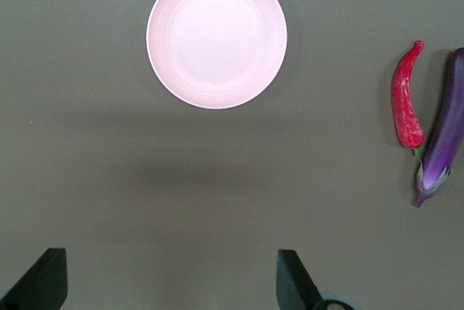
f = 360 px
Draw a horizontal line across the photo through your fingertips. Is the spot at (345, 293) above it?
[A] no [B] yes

A

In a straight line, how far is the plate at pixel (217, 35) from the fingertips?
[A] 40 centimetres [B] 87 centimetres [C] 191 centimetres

A

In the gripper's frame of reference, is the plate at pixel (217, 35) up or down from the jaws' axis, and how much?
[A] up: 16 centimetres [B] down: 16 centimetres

A

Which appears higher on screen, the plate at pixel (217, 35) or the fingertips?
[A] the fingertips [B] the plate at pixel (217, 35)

B

